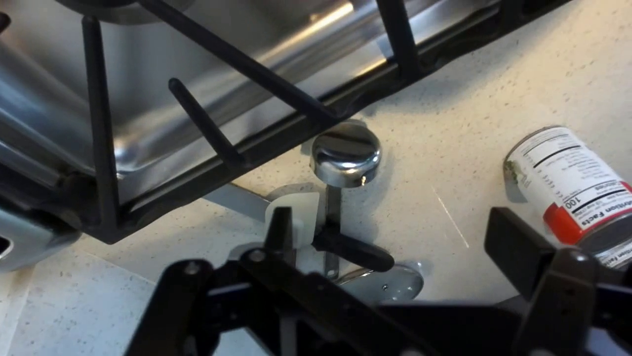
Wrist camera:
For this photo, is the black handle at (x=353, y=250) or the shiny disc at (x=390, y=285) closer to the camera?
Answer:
the black handle
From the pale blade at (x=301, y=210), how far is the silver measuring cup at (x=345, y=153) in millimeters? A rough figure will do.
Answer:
approximately 100 mm
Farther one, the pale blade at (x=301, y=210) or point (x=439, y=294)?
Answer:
point (x=439, y=294)
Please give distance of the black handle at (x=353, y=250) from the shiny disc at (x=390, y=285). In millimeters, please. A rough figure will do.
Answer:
approximately 137 mm
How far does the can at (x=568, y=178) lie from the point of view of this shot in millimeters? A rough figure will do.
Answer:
approximately 325 mm
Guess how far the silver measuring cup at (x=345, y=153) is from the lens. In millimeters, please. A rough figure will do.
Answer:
approximately 271 mm
